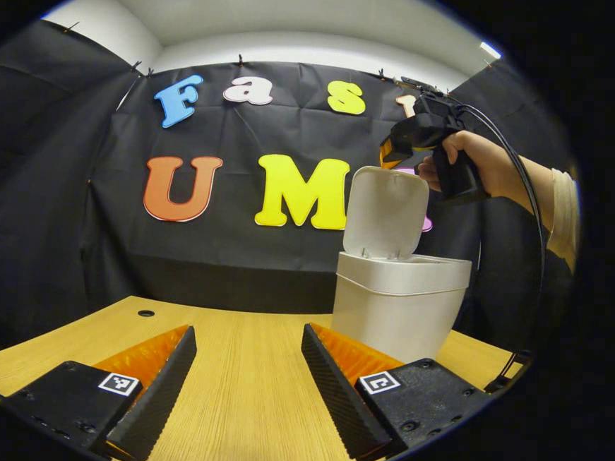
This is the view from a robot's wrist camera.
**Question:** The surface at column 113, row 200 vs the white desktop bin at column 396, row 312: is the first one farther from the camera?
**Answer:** yes

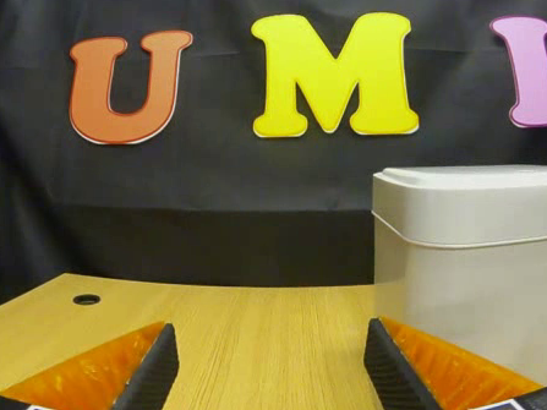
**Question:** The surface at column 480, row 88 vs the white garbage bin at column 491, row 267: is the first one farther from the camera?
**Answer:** yes

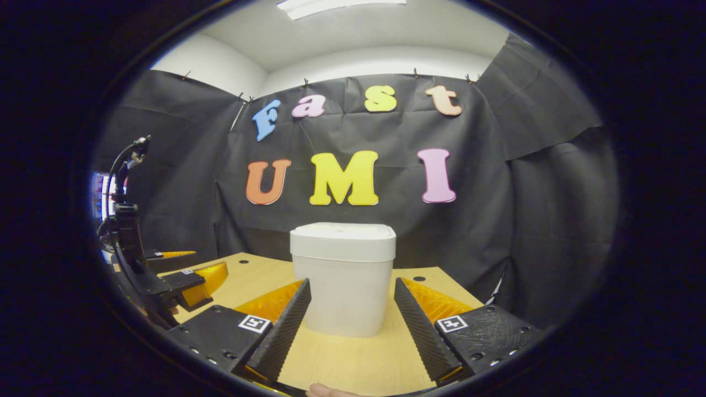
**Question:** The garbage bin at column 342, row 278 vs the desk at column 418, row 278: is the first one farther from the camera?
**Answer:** no

